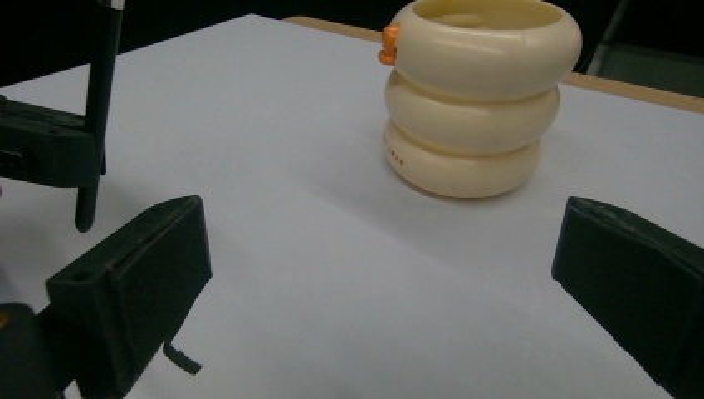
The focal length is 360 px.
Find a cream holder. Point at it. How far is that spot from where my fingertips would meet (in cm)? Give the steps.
Where the fingertips would meet: at (379, 220), depth ≈ 11.2 cm
Cream holder: at (482, 54), depth ≈ 16.6 cm
Forward = object depth − fingertip depth = 16.6 − 11.2 = 5.4 cm
Right of the fingertips ≈ 5.2 cm
Down from the fingertips ≈ -7.3 cm
Distance = √(forward² + right² + down²) = √(5.4² + 5.2² + (-7.3)²) = 10.5 cm
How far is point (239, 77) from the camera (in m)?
0.38
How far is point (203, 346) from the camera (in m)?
0.16
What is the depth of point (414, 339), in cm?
15.9
